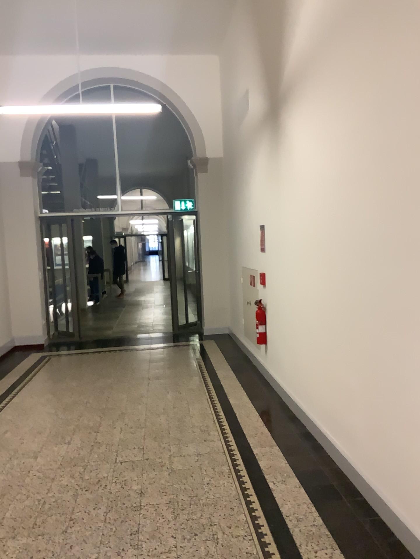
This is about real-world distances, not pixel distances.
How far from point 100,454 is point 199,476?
0.84m

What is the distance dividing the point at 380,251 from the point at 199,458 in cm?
196

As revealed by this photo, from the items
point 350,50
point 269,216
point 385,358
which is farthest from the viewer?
point 269,216

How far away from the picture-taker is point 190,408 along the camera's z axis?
438 cm

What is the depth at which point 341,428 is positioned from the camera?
10.3 feet

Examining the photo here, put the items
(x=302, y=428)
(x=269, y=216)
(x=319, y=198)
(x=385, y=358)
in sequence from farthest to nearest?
(x=269, y=216), (x=302, y=428), (x=319, y=198), (x=385, y=358)

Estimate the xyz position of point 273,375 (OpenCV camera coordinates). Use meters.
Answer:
(0.68, 1.08, 4.96)

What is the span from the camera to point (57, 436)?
12.6 ft

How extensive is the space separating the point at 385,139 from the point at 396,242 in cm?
52

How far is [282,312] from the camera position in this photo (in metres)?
4.52

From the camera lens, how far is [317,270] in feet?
11.5

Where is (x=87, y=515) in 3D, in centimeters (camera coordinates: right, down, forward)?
(-71, 141, 273)

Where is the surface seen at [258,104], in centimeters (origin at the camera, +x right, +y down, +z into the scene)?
(51, -177, 490)

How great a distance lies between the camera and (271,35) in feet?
14.4

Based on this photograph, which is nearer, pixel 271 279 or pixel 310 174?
pixel 310 174

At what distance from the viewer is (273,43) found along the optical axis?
4320 millimetres

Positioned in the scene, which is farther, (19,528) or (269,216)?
(269,216)

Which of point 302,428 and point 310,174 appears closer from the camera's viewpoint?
point 310,174

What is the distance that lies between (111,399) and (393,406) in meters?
3.04

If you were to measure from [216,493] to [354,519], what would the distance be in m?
0.82

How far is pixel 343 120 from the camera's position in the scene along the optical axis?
284cm

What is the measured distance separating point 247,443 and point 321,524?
3.52 ft

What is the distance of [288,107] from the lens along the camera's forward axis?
3.95 meters
